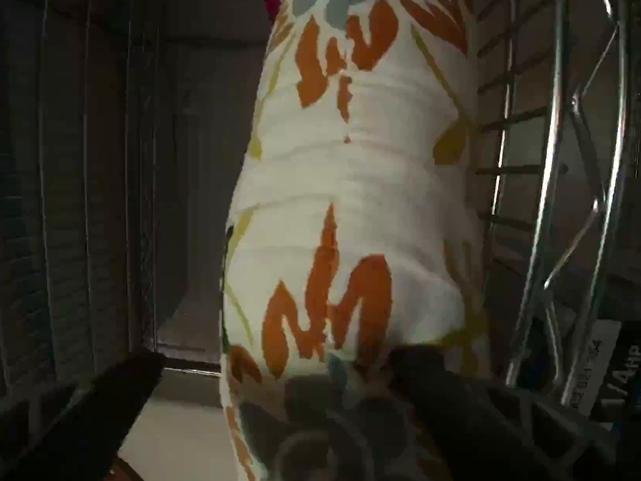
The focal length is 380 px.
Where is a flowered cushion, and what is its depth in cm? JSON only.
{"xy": [355, 253], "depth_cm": 9.6}
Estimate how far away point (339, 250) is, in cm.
9.7
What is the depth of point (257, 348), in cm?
10.6
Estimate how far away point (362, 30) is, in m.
0.110
